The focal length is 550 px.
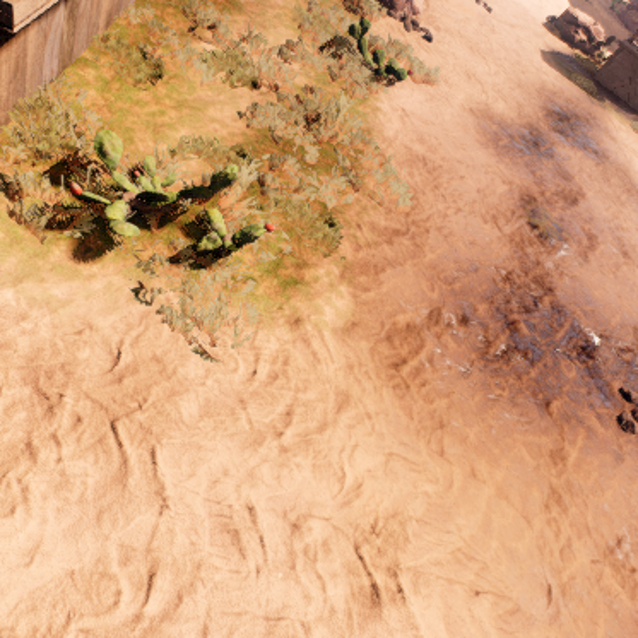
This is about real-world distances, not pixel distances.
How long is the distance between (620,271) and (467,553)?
4.83m

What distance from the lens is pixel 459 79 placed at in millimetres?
8648

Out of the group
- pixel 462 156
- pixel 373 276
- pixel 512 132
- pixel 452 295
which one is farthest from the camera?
pixel 512 132

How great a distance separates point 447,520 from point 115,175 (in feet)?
9.53

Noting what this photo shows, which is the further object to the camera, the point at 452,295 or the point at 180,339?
the point at 452,295

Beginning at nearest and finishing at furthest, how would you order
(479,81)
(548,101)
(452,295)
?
(452,295), (479,81), (548,101)

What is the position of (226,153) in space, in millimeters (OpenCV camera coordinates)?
(-751, -1310, 4413)

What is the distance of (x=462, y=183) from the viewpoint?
20.6ft

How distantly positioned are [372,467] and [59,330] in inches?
74.7

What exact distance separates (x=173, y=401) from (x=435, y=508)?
1.65 metres

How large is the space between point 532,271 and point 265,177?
9.58ft

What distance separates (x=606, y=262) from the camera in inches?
263

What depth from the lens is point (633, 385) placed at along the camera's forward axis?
5171 millimetres

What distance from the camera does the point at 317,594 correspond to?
2.52 metres

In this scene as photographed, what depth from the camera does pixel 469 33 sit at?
35.1ft

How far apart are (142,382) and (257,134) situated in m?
2.95

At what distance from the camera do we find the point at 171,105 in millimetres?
4673

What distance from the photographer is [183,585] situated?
230 cm

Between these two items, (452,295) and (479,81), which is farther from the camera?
(479,81)

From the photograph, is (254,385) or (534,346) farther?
(534,346)

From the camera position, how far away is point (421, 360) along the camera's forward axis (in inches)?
158

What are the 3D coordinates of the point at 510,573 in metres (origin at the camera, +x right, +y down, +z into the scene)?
(1.09, 1.47, 3.15)

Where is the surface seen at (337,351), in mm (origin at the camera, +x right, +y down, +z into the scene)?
(116, 229, 3682)
